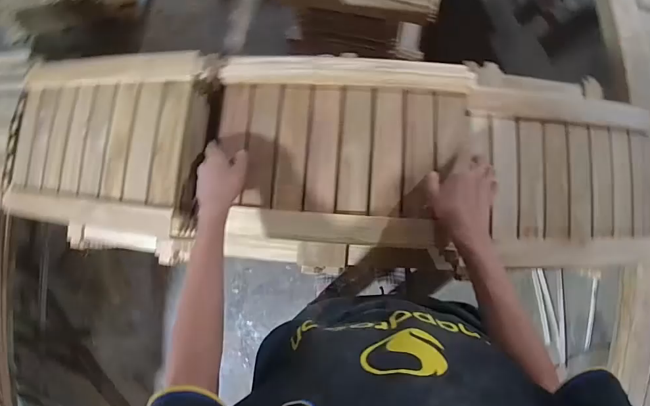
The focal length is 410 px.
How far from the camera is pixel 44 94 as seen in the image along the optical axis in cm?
63.9

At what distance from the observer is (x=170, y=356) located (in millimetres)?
424

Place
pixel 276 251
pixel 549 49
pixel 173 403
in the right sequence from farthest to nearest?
pixel 549 49 → pixel 276 251 → pixel 173 403

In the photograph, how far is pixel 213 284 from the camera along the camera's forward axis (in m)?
0.49

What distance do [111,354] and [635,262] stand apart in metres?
1.74

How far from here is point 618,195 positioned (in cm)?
59.7

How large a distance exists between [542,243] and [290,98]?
1.602 ft

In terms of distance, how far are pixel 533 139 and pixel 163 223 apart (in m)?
0.62

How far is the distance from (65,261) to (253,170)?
4.713ft

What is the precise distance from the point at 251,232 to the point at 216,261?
12.0 cm

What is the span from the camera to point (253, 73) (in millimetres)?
655

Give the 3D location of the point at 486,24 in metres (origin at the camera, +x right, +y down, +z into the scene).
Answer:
(0.701, -0.762, 1.519)

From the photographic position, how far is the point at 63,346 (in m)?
1.38

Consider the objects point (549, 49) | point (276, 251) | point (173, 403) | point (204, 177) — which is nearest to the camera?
point (173, 403)

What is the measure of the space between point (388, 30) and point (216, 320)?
0.89 meters

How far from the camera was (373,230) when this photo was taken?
1.997ft

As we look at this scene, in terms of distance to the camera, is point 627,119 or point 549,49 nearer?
point 627,119

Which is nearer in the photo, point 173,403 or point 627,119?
point 173,403

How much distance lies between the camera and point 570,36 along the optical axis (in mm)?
1377

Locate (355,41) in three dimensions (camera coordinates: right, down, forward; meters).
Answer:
(0.087, -0.458, 1.079)

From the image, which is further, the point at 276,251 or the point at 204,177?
the point at 276,251

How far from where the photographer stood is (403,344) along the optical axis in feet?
1.06

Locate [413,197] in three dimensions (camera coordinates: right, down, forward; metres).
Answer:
(0.137, -0.008, 0.615)
